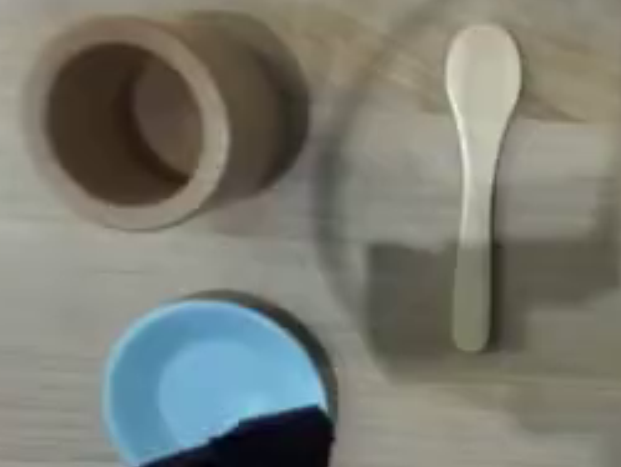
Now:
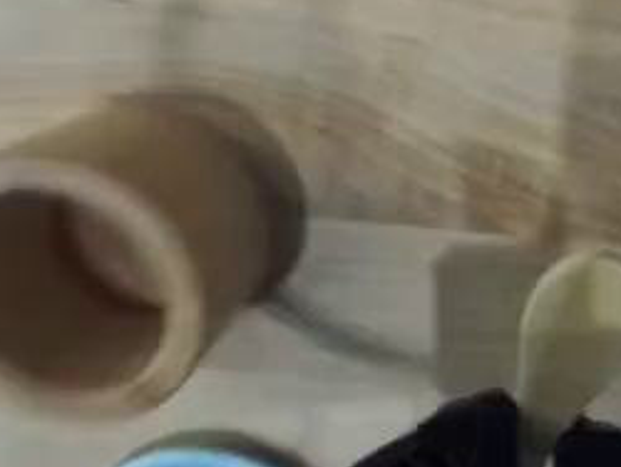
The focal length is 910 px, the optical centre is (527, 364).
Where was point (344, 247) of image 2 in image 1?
[334, 128]
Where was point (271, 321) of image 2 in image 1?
[281, 199]
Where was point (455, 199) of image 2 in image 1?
[410, 87]
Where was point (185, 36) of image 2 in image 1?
out of view
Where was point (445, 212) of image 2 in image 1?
[404, 97]
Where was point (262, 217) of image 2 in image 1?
[265, 94]
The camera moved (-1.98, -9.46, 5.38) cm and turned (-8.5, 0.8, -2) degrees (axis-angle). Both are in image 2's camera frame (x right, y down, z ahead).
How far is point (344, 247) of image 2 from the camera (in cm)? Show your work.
Match in image 1: (334, 128)
Lens distortion: small
With the camera's turn undone = (334, 128) rotated by (8.5, -0.8, 2) degrees = (321, -31)
Parallax in y = -31 - 247 = -278 px
Pixels from centre = -31 - 364 = -395 px
Depth = (focal length · move down - pixels from centre · move ahead) / parallax = (910 · (-9.46) - (-395) · 5.38) / (-278) = (-8608.6 - (-2125.1)) / (-278) = -6483.5 / (-278) = 23.3 cm
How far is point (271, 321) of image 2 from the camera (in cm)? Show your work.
Match in image 1: (281, 199)
Lens distortion: small
With the camera's turn undone = (281, 199) rotated by (8.5, -0.8, 2) degrees = (266, 44)
Parallax in y = 44 - 321 = -277 px
Pixels from centre = 44 - 364 = -320 px
Depth = (focal length · move down - pixels from centre · move ahead) / parallax = (910 · (-9.46) - (-320) · 5.38) / (-277) = (-8608.6 - (-1721.6)) / (-277) = -6887 / (-277) = 24.9 cm
